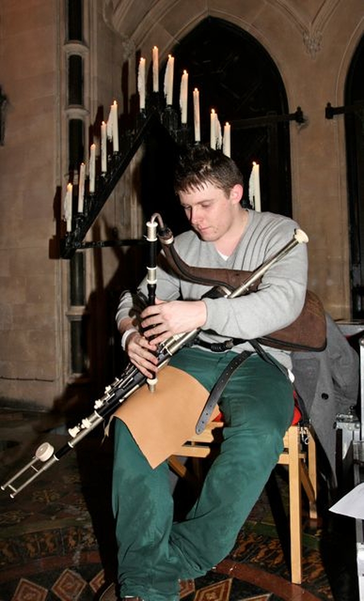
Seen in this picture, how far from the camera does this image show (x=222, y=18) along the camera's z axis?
520cm

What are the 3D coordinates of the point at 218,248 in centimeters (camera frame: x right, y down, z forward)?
(15, -21, 207)

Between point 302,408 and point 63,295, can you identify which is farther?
point 63,295

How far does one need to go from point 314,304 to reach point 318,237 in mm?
2911

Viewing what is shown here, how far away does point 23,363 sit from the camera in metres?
4.78

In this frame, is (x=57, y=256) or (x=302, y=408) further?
(x=57, y=256)

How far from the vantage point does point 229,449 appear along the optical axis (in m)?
1.58

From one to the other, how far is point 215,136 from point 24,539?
2.33 m

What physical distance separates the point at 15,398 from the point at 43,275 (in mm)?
1193

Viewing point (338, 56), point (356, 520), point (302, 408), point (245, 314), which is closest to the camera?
point (356, 520)

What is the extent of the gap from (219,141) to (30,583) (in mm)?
2465

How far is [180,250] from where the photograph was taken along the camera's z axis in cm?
214

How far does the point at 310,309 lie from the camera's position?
1.85 meters

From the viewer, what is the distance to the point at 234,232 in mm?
2027

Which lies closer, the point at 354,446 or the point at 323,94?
the point at 354,446

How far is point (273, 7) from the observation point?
490 cm

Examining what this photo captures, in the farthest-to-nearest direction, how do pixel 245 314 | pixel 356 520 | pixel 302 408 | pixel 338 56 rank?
pixel 338 56 > pixel 302 408 > pixel 245 314 > pixel 356 520

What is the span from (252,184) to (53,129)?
7.69 ft

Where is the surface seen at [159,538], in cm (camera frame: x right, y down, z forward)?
(-7, 72, 153)

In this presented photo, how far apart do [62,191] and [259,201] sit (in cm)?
214

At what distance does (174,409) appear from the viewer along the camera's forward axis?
1748 mm

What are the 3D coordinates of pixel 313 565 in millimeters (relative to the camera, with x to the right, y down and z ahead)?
(496, 1003, 1913)

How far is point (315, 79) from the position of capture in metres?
4.71
